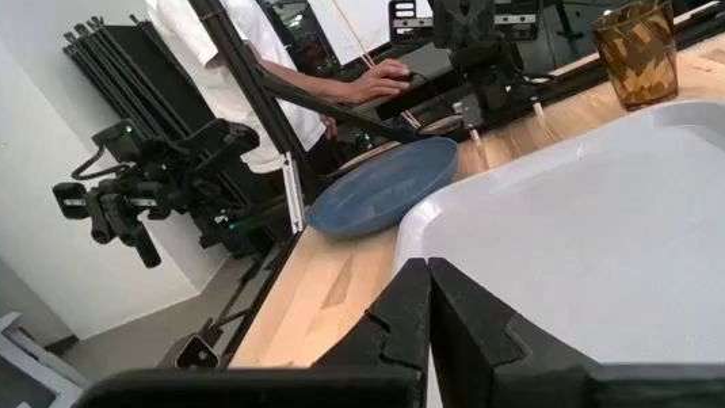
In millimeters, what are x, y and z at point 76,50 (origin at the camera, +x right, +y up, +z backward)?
(-1777, 955, -2817)

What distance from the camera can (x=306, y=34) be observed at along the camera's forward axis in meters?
3.566

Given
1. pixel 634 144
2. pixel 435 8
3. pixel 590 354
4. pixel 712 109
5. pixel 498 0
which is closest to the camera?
pixel 590 354

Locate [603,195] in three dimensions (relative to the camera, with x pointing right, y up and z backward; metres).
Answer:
(0.233, 0.008, -0.407)

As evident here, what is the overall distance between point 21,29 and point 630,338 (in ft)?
11.568

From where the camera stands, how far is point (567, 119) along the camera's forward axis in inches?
24.04

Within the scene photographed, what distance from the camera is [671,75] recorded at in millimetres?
501

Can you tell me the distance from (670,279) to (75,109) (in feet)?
11.095

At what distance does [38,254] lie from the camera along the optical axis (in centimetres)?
335.2

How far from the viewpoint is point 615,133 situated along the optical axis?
0.477m

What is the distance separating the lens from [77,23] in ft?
9.746

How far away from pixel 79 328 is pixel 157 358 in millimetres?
1340

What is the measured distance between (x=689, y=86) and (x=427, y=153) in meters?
0.363

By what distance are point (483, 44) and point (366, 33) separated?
9.821ft

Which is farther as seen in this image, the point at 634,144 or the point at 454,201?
the point at 454,201

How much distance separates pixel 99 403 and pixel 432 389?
30.2cm

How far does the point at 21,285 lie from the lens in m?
3.518

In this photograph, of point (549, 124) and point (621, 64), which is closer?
point (621, 64)

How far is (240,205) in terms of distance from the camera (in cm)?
96.6

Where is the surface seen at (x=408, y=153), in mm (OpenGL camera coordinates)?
(80, 85, -741)

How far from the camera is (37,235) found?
327.6 centimetres

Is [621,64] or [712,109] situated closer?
[712,109]

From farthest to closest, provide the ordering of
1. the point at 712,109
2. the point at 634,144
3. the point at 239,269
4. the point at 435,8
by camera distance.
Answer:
the point at 239,269 > the point at 435,8 > the point at 634,144 > the point at 712,109
